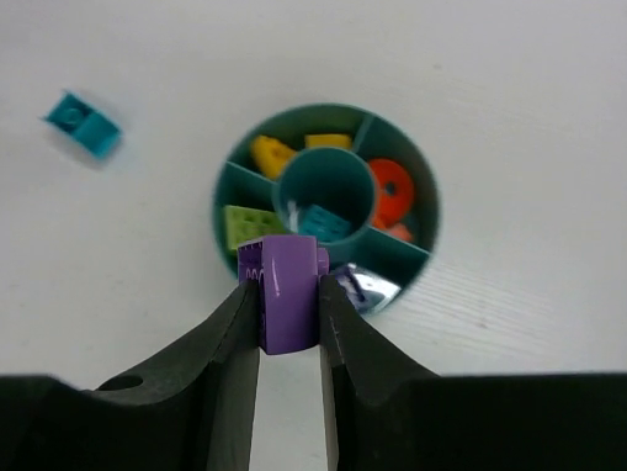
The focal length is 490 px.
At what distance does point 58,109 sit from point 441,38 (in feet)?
1.13

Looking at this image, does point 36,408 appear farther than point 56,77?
No

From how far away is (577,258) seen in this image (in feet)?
1.31

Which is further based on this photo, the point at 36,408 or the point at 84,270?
the point at 84,270

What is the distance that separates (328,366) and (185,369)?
0.02m

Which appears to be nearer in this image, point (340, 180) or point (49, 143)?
point (340, 180)

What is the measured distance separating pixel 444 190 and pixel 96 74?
33.4 cm

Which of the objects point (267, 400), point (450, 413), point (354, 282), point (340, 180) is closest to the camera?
point (450, 413)

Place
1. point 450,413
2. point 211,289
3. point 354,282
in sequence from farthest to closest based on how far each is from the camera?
point 211,289 → point 354,282 → point 450,413

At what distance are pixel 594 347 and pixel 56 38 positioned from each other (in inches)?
21.55

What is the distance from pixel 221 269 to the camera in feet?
1.31

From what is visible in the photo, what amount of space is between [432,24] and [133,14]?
0.29 m

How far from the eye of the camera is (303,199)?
0.35 m

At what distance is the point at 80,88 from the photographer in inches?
17.42

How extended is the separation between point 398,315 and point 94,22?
39.4cm

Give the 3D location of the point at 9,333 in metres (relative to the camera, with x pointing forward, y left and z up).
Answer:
(0.389, 0.246, -0.079)

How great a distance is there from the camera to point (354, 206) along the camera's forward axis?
0.35 meters

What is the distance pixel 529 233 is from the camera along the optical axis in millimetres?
404

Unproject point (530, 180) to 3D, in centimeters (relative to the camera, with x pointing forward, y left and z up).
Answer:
(41.5, -18.5, 4.7)

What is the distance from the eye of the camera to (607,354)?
38.0cm

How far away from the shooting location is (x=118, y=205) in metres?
0.41

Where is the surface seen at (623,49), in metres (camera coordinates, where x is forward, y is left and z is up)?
(0.446, -0.288, 0.172)

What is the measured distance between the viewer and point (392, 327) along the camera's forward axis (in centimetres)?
38.7
